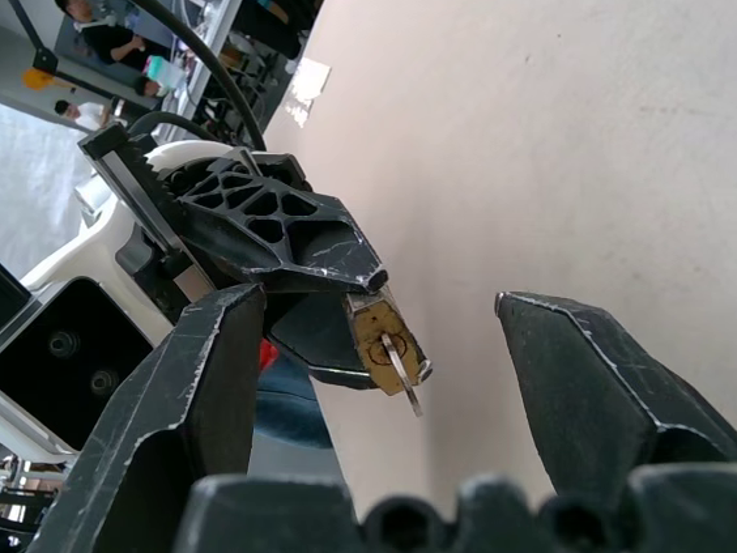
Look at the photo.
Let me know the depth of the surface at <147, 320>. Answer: 15.6 cm, roughly.
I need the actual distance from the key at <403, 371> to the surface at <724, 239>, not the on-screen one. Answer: Roughly 11.0 cm in a straight line.
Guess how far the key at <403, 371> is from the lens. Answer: Its depth is about 10.6 cm.
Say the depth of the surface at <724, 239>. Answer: Roughly 15.1 cm from the viewpoint.
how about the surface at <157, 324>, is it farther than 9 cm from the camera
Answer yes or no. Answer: yes
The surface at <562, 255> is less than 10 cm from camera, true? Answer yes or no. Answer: no
